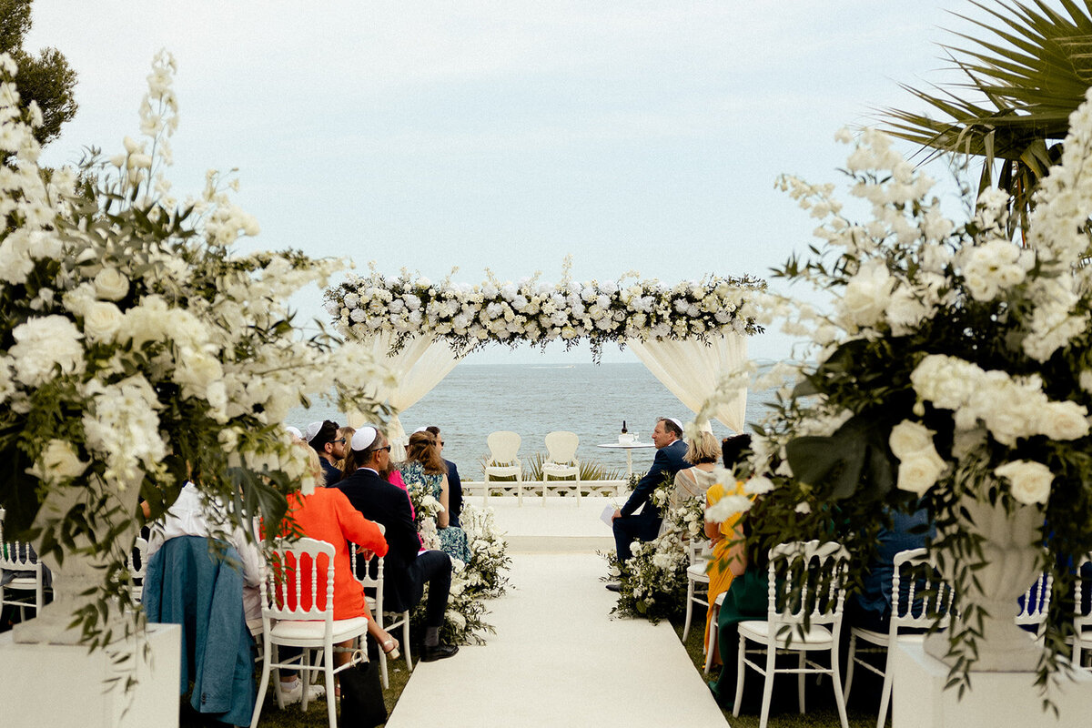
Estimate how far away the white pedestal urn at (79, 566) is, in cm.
211.7
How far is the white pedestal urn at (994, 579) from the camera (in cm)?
195.6
